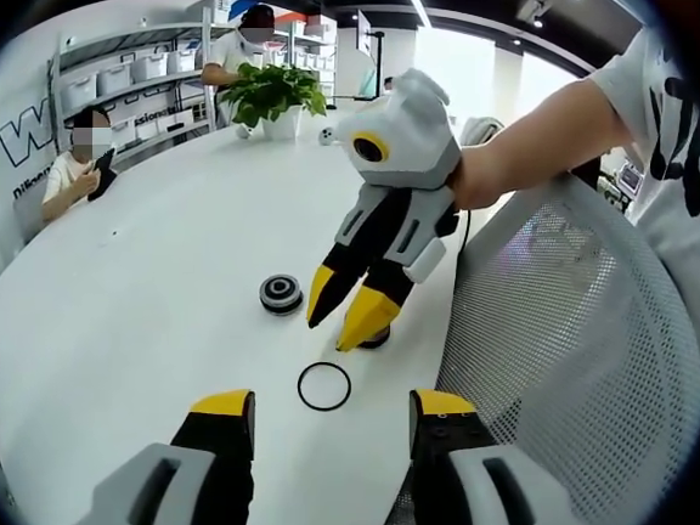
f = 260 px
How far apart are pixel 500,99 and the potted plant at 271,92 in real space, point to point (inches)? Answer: The distance is about 196.2 in.
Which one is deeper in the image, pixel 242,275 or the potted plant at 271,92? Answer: Probably the potted plant at 271,92.
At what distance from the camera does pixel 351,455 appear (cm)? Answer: It's roughly 14.9 cm from the lens.
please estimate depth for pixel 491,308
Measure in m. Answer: That's 0.244 m.
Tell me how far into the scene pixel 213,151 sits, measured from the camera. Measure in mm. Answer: The camera is 732 mm from pixel 213,151.
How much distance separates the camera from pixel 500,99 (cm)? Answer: Close to 354.7 cm.
